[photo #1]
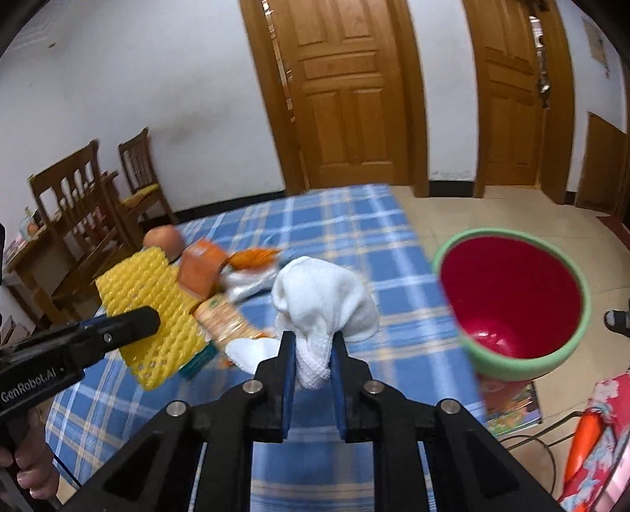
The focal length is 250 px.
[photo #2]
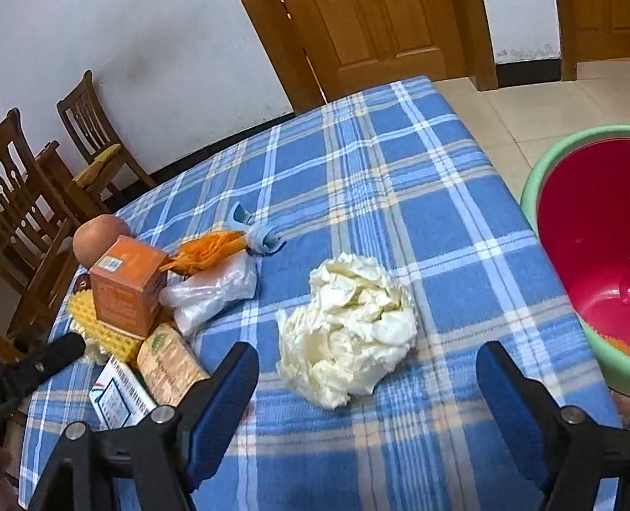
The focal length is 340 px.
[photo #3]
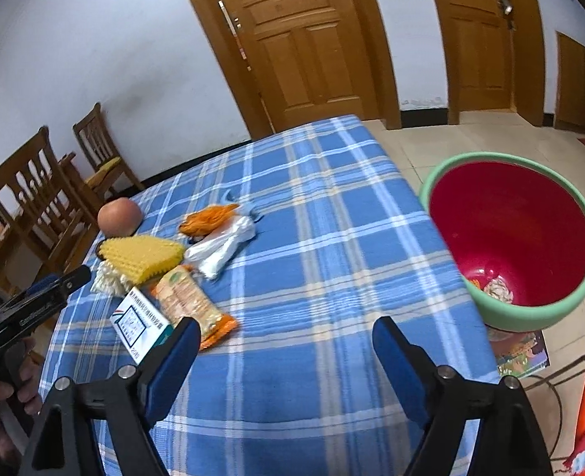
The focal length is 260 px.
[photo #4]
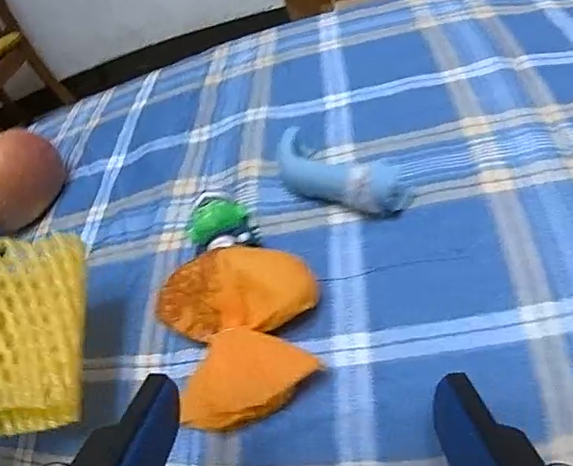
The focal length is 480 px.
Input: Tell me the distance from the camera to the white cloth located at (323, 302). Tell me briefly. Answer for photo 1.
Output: It's about 0.102 metres away.
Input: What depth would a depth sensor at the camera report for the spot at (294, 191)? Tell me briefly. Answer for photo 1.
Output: The depth is 1.758 metres.
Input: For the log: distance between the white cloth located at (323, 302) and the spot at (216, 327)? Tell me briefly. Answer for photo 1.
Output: That's roughly 0.177 metres.
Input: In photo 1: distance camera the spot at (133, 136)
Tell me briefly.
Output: The camera is 1.494 metres from the spot at (133, 136).
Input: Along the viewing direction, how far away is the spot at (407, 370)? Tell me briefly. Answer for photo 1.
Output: 0.185 metres from the camera.
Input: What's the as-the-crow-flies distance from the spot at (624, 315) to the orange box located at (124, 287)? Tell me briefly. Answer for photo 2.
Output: I get 0.528 metres.
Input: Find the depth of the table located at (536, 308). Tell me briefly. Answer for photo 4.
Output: 0.148 metres or so.
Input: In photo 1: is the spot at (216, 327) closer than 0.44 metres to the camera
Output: Yes
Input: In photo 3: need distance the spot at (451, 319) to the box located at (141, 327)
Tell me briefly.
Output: roughly 0.255 metres
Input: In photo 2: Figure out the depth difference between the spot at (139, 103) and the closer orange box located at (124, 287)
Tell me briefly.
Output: Close to 1.368 metres.
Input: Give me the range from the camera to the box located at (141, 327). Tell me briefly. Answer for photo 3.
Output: 0.195 metres, roughly.
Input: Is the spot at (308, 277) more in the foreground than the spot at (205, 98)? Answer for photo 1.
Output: Yes
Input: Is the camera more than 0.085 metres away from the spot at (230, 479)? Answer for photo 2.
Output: Yes
